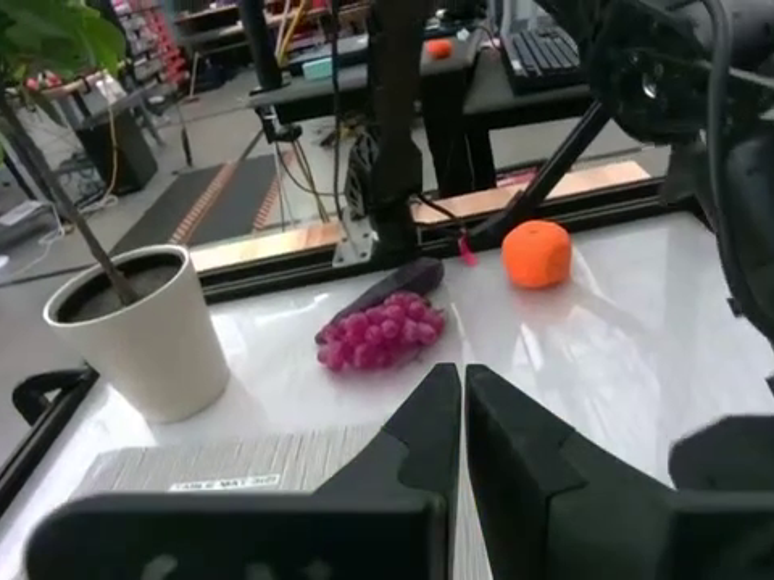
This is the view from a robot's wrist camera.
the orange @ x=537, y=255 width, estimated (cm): 7
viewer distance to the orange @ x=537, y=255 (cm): 53
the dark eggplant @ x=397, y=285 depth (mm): 549
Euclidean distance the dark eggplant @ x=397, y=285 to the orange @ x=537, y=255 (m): 0.15
